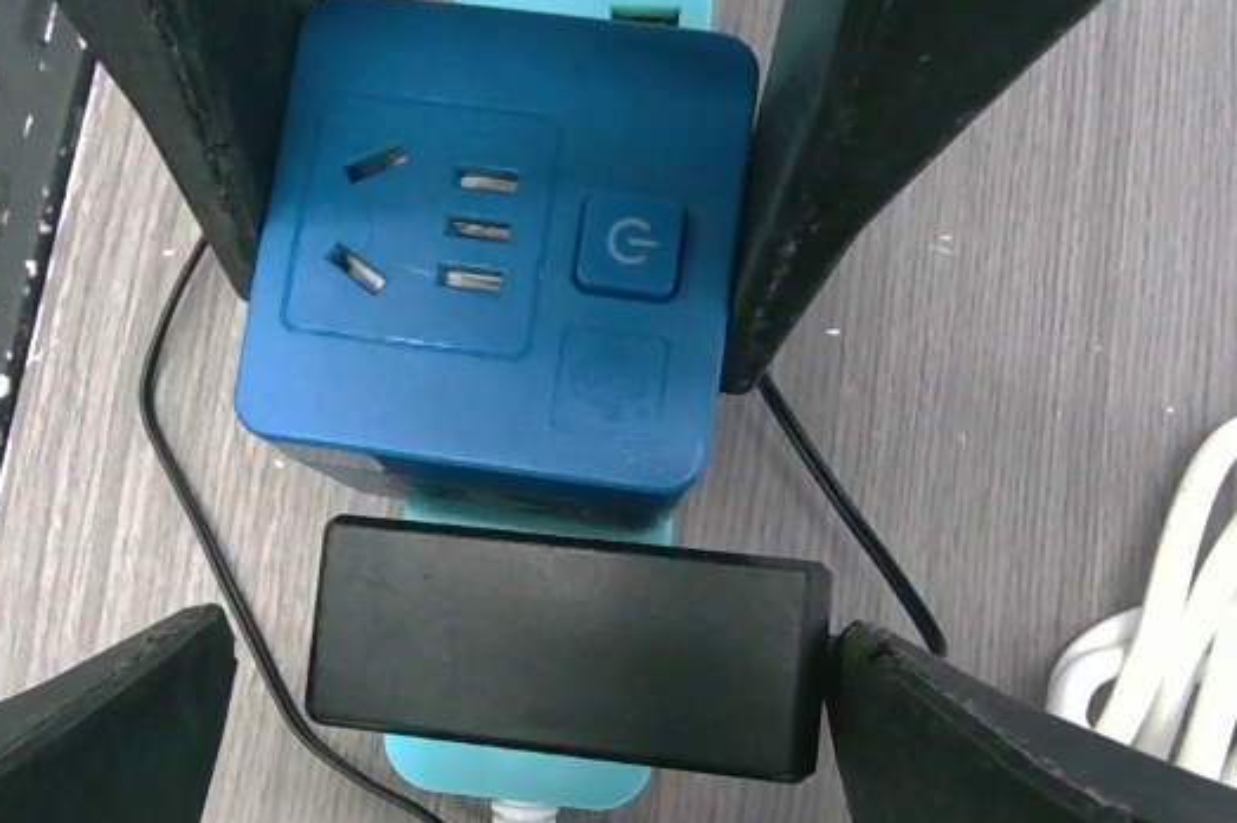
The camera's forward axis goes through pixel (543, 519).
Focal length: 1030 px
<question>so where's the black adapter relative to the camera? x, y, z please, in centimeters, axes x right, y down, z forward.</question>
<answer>(-0.2, 1.7, 13.9)</answer>
